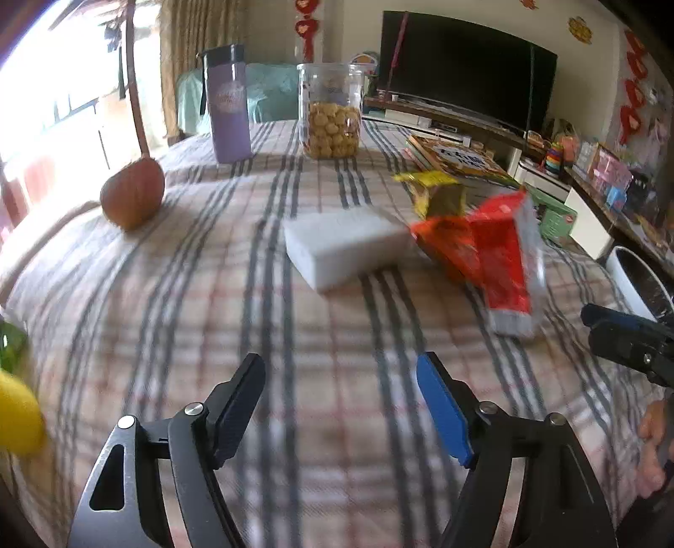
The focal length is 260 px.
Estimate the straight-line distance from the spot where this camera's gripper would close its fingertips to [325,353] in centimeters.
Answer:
1.7

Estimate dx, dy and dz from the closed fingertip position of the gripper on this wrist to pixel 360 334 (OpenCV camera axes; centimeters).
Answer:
(1.2, -0.8, 2.2)

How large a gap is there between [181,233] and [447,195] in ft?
0.833

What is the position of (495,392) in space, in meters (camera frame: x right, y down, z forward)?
(0.095, 0.063, 0.130)

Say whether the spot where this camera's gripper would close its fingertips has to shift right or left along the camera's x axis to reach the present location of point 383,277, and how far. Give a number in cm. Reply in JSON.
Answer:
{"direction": "right", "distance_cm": 3.0}

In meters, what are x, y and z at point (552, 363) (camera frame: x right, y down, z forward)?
(0.156, 0.055, 0.138)

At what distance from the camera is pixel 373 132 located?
1.581 feet

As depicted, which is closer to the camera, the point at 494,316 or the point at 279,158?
the point at 494,316

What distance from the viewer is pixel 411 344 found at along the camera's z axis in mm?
150

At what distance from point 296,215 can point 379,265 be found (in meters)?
0.107

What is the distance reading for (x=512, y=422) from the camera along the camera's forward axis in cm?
6.3

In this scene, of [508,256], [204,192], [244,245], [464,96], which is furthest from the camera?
[464,96]

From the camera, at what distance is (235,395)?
0.283 ft

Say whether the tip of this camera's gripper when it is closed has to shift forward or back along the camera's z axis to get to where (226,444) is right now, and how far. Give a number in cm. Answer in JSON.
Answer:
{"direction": "back", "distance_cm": 6.1}

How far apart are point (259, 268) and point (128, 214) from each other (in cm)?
20.6

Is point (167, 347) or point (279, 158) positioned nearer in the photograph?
point (167, 347)

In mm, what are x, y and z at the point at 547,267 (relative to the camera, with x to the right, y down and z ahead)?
(211, -22, 203)

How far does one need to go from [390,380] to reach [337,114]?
345mm

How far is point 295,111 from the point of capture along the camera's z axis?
1580 mm

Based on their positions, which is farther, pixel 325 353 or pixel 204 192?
pixel 204 192

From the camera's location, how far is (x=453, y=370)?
14.1 centimetres

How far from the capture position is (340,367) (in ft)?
0.463

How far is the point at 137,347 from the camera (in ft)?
0.431

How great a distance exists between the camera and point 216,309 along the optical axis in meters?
0.155

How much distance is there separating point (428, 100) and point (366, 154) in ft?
5.144

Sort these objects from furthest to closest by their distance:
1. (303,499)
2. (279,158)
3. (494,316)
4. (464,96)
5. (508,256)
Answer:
(464,96), (279,158), (494,316), (508,256), (303,499)

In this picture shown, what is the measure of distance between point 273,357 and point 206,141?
554mm
